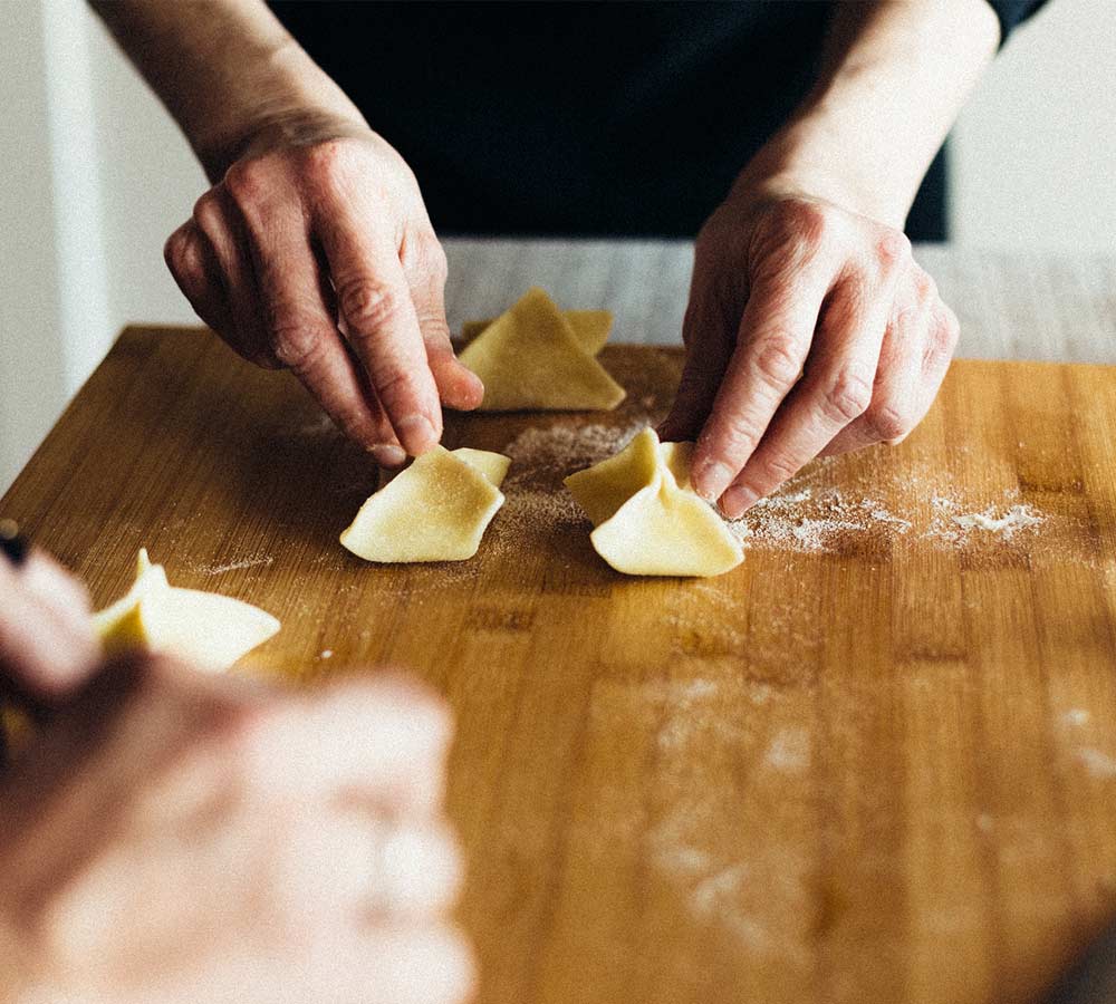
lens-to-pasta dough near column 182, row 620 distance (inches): 24.5
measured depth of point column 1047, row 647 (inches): 24.5
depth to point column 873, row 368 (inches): 26.3
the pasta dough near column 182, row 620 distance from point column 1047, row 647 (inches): 10.4
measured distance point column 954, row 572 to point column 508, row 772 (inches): 6.7
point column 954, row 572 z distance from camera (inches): 25.8
